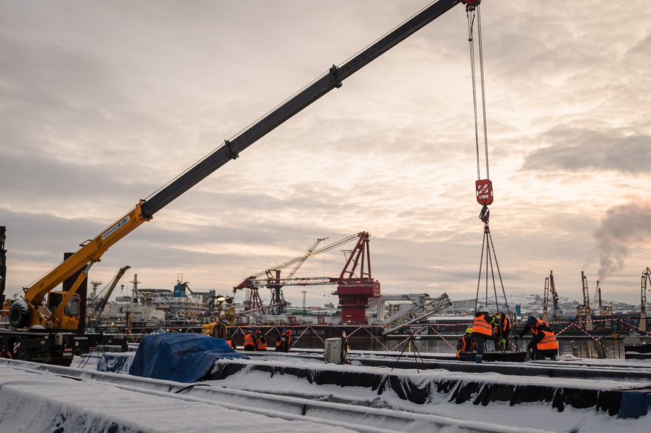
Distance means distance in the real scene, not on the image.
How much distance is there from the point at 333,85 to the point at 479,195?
5927 mm

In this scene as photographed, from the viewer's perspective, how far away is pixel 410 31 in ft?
56.5

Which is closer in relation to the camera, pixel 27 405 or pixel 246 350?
pixel 27 405

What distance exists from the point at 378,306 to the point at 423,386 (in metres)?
59.7

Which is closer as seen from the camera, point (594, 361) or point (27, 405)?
point (27, 405)

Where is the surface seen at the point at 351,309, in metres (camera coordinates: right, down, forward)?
(3.31, 11.84, 65.65)

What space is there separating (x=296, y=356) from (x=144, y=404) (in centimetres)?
943

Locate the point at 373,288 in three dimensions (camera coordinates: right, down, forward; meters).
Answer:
(6.04, 9.14, 64.88)

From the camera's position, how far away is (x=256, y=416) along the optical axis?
4031 mm

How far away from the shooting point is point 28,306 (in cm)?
1751

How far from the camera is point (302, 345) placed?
49.5 meters

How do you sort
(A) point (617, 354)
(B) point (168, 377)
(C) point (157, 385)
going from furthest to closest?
1. (A) point (617, 354)
2. (B) point (168, 377)
3. (C) point (157, 385)

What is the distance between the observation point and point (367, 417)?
5.58 m

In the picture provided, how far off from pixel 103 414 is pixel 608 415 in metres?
5.40

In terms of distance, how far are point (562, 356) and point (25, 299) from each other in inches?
683

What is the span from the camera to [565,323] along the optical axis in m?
71.7

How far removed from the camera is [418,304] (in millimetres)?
60744

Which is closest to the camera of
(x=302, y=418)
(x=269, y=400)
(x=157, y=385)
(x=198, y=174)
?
(x=302, y=418)

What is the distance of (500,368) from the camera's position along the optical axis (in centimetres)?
967

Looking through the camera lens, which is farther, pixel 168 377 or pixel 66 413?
pixel 168 377

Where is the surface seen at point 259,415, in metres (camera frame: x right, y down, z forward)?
(-0.53, 1.61, 4.18)

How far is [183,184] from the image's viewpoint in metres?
17.5

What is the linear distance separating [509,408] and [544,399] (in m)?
0.47
